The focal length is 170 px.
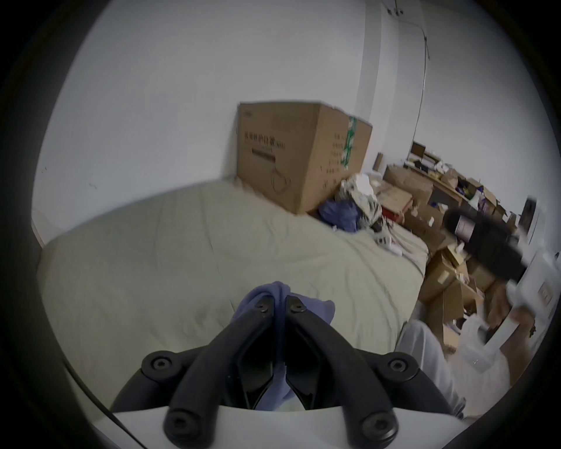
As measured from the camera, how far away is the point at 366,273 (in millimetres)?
503

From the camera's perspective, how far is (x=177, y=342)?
10.13 inches

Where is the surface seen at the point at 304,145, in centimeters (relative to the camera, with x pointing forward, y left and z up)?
(59.0, -9.3, 30.9)

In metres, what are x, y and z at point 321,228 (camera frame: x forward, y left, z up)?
(0.688, -0.171, -0.013)

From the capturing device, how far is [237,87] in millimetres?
746

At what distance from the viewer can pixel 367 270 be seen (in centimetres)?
51.4

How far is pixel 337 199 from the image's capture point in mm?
794

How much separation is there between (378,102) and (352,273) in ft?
7.12

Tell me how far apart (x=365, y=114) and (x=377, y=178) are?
0.92 metres

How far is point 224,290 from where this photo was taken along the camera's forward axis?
396 millimetres

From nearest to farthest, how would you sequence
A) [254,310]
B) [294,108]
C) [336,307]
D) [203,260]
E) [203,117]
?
1. [254,310]
2. [336,307]
3. [203,260]
4. [294,108]
5. [203,117]

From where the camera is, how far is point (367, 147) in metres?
0.85

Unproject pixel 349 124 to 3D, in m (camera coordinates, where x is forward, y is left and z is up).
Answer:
(0.619, -0.311, 0.457)

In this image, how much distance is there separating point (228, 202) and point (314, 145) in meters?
0.46

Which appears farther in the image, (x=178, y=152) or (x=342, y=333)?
(x=178, y=152)

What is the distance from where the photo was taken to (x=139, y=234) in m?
0.49

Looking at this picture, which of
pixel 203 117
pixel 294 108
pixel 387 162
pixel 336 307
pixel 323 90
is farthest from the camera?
pixel 387 162

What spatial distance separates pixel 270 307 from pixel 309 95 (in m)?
1.52

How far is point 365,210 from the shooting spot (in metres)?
0.68

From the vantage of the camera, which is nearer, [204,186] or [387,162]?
[204,186]

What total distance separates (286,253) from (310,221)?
240 millimetres

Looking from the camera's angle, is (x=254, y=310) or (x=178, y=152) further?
(x=178, y=152)

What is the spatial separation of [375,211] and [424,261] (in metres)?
0.35
